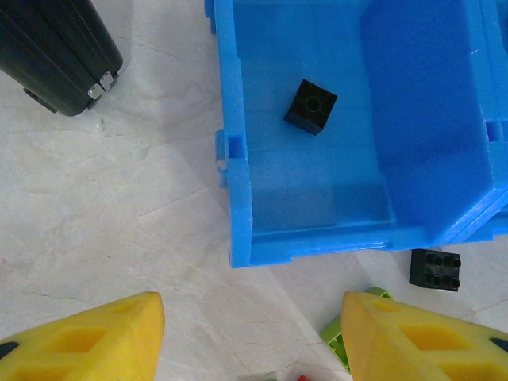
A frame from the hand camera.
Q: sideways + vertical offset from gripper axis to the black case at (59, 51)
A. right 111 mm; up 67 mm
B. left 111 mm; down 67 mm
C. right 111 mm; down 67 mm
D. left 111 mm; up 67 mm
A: D.
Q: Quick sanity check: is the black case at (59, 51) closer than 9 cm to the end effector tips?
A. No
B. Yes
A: A.
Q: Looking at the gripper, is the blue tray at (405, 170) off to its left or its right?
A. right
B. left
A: A.
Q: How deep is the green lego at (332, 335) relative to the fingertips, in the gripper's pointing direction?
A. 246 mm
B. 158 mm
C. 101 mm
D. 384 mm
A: C.
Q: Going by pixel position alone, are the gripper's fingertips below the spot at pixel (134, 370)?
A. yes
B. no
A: B.
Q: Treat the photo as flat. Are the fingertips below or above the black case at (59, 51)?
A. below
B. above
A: A.
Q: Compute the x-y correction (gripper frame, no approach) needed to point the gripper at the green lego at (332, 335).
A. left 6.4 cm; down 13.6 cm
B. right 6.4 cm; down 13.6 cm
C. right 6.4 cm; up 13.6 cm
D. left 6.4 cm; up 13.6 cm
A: B.
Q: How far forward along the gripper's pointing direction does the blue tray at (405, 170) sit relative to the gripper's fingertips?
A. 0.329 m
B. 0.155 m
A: B.
